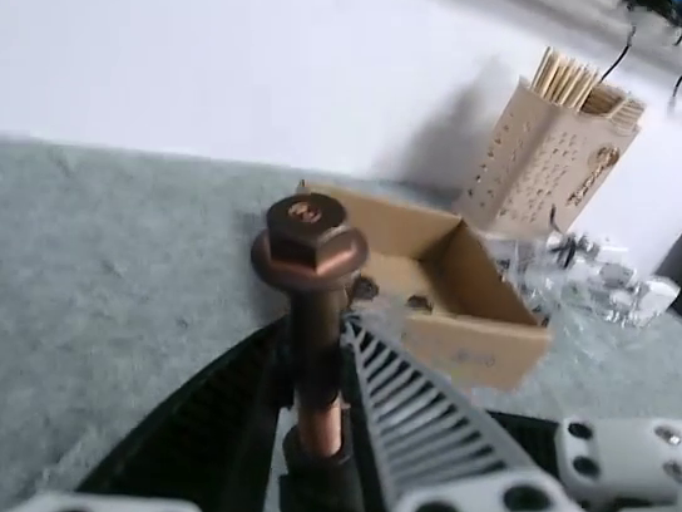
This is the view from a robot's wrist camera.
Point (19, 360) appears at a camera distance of 256 millimetres.
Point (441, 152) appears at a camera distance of 691 millimetres.
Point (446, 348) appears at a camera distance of 341 millimetres.
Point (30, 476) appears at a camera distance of 216 millimetres.
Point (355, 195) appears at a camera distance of 437 millimetres.
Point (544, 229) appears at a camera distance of 752 millimetres.
